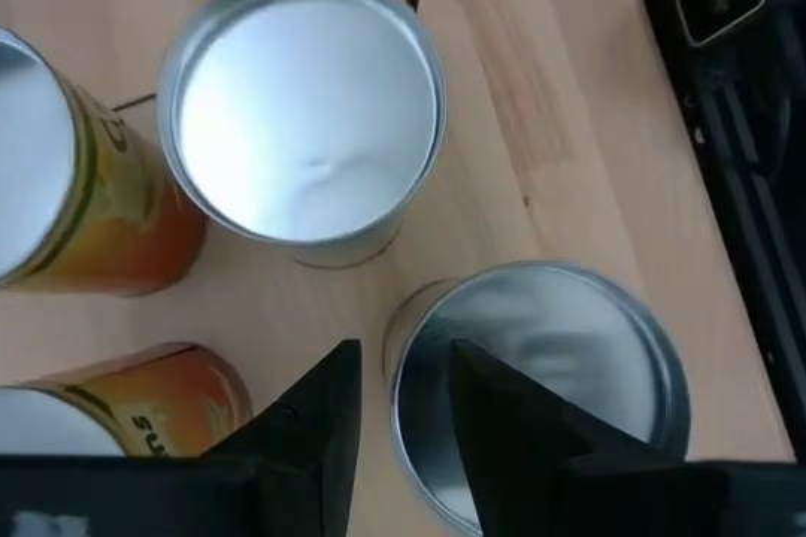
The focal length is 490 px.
distance from camera to the silvery-topped can at (302, 94):
117 millimetres.
planar TCP move to the silvery-topped can at (302, 94):
24 millimetres left / 56 millimetres up.
